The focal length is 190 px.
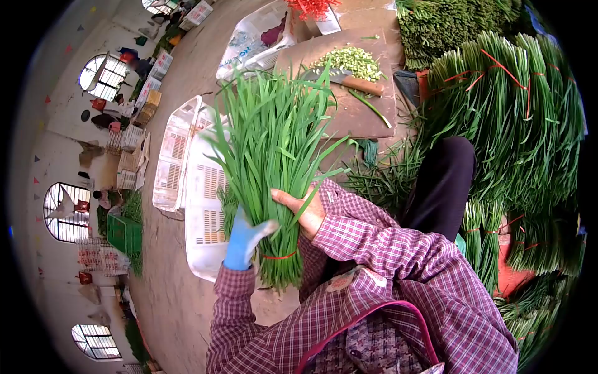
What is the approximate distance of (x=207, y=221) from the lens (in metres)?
0.86

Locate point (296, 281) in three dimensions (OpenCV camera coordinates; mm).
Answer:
(-11, 232, 409)

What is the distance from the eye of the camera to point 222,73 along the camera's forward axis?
33.13 inches

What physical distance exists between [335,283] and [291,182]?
186 millimetres

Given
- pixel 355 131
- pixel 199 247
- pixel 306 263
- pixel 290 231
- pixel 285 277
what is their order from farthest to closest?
1. pixel 199 247
2. pixel 306 263
3. pixel 355 131
4. pixel 285 277
5. pixel 290 231

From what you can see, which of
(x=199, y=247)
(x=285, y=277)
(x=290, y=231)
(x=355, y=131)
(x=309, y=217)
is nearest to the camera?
(x=309, y=217)

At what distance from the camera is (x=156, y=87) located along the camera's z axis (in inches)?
89.37

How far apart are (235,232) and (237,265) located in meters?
0.06

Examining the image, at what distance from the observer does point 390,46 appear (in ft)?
2.07

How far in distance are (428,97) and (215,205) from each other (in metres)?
1.15

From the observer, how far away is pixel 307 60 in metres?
0.55

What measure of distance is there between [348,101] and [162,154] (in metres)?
1.25

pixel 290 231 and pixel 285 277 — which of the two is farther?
pixel 285 277

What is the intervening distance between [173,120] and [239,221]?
1210 mm

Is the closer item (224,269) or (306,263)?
(224,269)

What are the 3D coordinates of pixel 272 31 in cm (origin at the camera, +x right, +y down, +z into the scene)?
(-18.2, -97.9, 94.2)

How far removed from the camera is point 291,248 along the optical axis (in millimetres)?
368

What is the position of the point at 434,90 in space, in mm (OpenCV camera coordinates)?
(564, -390, 589)

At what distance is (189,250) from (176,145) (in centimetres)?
80.7

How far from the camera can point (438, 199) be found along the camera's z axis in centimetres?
31.7

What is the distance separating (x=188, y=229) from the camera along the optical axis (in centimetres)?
75.6

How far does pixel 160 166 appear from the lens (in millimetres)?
1043

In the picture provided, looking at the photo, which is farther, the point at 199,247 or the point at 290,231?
the point at 199,247
